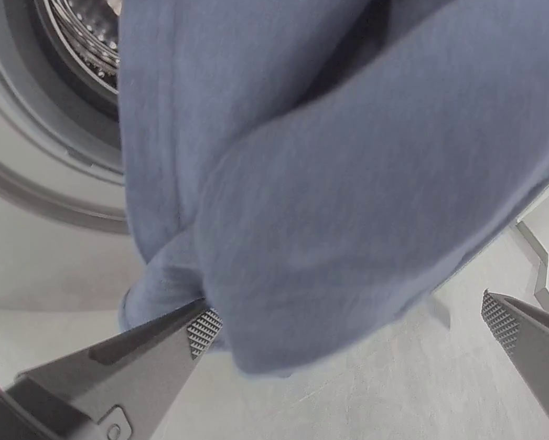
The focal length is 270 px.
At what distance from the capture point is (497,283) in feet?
3.461

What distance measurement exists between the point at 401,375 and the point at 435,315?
0.272 m

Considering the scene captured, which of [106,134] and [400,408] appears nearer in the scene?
[106,134]

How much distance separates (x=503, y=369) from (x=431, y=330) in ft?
1.265

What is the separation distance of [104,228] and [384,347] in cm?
60.9

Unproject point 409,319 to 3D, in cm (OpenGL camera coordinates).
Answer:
(35.2, -29.0, -68.7)

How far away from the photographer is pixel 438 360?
626 mm

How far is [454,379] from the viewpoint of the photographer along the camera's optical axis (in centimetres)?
60.3

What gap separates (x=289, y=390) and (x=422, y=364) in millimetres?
373

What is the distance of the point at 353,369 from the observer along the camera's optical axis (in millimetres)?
532

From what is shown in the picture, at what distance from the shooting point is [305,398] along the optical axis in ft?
1.511

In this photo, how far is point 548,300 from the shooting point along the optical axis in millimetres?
1127

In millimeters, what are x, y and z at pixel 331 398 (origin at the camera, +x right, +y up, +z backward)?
(87, -340, -477)

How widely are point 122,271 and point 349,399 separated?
1.493 ft

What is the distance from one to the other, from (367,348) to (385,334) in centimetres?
7.6

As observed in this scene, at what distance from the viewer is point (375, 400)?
1.640 ft

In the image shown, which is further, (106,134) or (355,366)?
(355,366)

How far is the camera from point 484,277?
1.028 m

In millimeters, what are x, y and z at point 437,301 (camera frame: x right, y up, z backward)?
(508, -288, -783)

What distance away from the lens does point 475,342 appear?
73.0 cm
